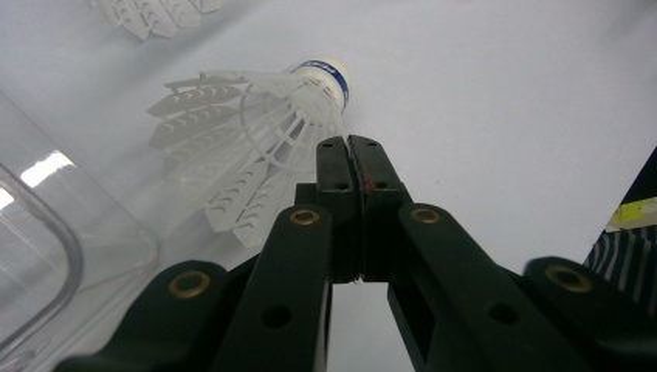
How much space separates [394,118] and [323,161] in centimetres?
8.4

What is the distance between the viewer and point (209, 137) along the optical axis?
0.422ft

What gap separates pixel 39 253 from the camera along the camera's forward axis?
4.81 inches

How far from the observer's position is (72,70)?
133 mm

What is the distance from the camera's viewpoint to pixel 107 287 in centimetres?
12.7

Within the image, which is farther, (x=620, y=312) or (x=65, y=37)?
(x=65, y=37)

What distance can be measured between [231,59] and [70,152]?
0.246ft

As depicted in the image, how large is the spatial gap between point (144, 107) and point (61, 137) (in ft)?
0.105

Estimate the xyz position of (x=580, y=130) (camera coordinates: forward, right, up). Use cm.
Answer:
(20.9, 15.7, 3.5)

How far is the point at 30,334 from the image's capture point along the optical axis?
11.8cm

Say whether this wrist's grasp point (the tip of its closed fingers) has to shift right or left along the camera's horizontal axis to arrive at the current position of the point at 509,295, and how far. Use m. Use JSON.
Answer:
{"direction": "right", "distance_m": 0.026}

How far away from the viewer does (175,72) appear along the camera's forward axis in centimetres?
14.4

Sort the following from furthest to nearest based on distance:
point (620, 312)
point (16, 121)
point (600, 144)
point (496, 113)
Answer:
1. point (600, 144)
2. point (496, 113)
3. point (16, 121)
4. point (620, 312)

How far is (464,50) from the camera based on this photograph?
19.1cm

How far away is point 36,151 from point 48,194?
17 mm

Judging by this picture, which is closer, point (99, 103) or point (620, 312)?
point (620, 312)

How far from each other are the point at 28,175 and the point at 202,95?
70mm

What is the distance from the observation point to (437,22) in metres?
0.188

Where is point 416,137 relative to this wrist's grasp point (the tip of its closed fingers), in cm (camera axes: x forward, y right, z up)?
(6.7, 4.0, 2.1)

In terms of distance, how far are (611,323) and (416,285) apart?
3.2 centimetres

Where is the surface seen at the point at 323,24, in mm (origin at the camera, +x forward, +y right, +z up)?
(167, -3, 81)

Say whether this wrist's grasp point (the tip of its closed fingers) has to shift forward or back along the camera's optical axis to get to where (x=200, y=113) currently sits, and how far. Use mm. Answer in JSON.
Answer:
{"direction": "forward", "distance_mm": 24}

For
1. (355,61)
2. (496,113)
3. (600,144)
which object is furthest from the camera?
(600,144)

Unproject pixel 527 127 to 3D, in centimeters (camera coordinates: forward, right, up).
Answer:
(19.7, 11.7, 3.5)

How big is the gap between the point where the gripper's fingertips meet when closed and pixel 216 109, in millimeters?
59

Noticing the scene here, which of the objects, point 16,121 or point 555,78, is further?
point 555,78

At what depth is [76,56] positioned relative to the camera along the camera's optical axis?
13.4 cm
